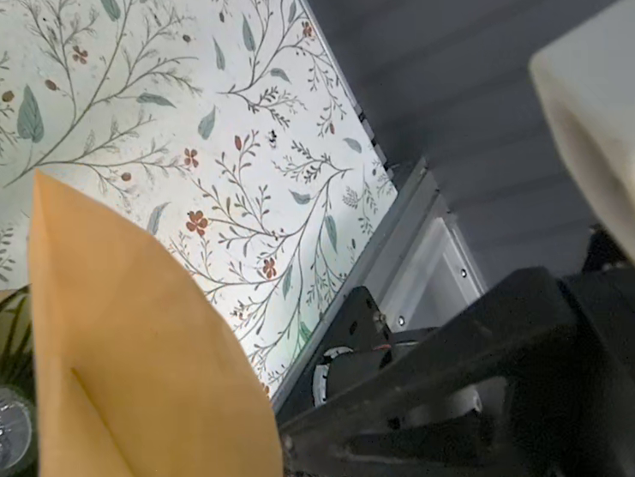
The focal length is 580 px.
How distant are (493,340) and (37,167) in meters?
0.28

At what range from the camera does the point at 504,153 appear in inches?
26.28

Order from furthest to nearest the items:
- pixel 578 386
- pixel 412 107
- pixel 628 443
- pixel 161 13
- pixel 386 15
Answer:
pixel 412 107 → pixel 386 15 → pixel 161 13 → pixel 578 386 → pixel 628 443

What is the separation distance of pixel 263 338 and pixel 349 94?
31.7 cm

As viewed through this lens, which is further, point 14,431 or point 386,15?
point 386,15

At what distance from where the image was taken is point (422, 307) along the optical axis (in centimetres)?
64.2

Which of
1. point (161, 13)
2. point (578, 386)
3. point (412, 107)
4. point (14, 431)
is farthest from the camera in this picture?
point (412, 107)

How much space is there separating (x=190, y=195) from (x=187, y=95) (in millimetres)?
73

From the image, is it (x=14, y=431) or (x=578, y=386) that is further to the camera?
(x=14, y=431)

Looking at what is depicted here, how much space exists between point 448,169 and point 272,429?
1.949 feet

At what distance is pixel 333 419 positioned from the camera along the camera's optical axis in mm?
156

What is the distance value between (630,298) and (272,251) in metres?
0.34

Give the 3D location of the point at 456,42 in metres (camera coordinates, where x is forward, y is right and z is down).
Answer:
(0.624, 0.129, -0.181)

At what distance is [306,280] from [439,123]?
269 millimetres

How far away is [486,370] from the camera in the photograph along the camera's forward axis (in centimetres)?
15.3

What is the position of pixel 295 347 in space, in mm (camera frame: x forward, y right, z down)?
(471, -22, 83)

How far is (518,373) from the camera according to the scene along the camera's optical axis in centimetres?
15.7

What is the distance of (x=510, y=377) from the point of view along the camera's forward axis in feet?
0.52

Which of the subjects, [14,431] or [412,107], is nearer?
[14,431]

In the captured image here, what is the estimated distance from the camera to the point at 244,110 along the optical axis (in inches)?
18.83

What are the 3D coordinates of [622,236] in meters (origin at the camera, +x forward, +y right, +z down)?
(0.094, 0.042, 0.000)

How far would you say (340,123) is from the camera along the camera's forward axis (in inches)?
23.03

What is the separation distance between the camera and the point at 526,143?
2.139ft
